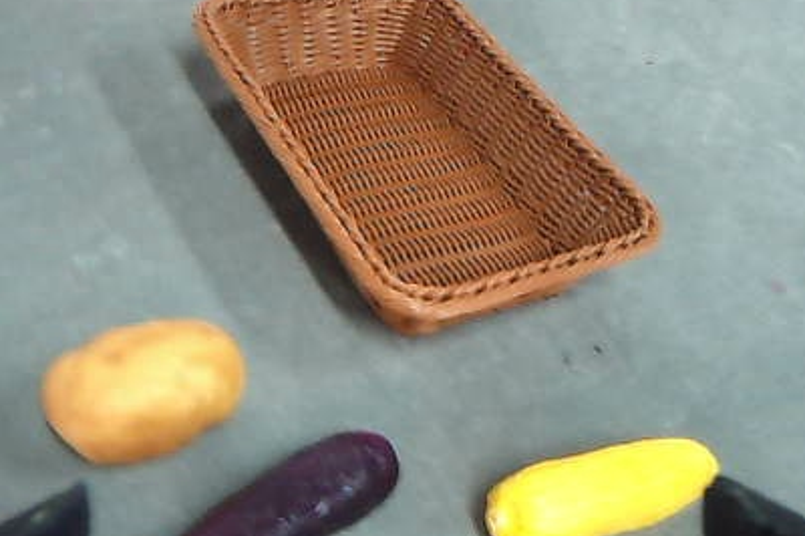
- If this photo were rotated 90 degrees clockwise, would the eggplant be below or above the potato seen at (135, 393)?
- below
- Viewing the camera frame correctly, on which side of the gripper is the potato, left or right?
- left
